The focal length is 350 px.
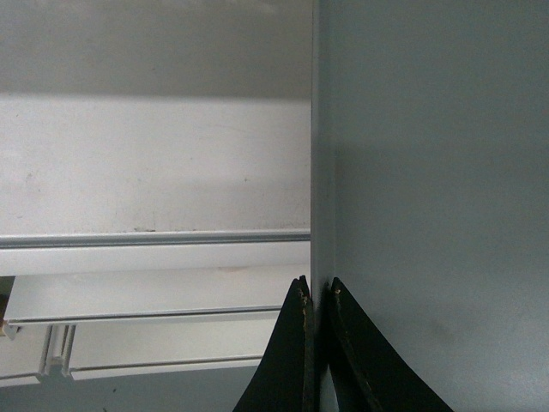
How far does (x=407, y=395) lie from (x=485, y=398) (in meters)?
0.058

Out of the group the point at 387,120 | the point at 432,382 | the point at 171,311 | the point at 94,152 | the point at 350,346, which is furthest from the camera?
the point at 171,311

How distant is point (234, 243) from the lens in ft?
0.833

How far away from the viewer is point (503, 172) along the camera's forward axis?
119mm

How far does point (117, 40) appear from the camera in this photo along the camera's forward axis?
1.099 ft

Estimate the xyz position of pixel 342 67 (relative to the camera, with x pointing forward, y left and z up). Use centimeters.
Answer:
(12.2, -2.3, 5.2)

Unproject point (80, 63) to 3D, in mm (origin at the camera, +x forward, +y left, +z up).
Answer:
(317, 181, 139)

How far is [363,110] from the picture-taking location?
11.8 cm

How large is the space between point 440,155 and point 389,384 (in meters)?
0.084

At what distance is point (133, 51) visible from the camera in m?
0.331

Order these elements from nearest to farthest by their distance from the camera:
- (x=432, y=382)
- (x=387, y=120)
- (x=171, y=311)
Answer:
(x=432, y=382), (x=387, y=120), (x=171, y=311)

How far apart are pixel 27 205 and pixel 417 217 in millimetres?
264

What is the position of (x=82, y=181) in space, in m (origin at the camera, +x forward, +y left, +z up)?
(0.262, 0.148, 0.025)

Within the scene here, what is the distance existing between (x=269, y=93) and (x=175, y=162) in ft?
0.364

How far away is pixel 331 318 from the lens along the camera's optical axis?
0.082 metres

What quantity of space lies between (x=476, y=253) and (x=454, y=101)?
5.5cm

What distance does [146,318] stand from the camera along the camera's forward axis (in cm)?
50.6

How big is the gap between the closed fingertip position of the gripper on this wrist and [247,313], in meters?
0.443

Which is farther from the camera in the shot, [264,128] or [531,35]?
[264,128]

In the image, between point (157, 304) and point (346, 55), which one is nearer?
point (346, 55)

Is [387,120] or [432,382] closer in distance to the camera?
[432,382]

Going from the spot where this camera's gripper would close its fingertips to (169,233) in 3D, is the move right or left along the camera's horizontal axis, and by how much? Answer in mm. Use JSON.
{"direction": "left", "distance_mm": 87}

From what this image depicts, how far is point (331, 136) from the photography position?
117mm

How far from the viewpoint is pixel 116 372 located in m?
0.680

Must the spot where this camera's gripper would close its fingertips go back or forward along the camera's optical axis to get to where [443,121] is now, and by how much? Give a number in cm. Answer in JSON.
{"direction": "forward", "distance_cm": 2.1}

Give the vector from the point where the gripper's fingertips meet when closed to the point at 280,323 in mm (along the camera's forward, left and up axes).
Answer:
(-22, 8, -2)
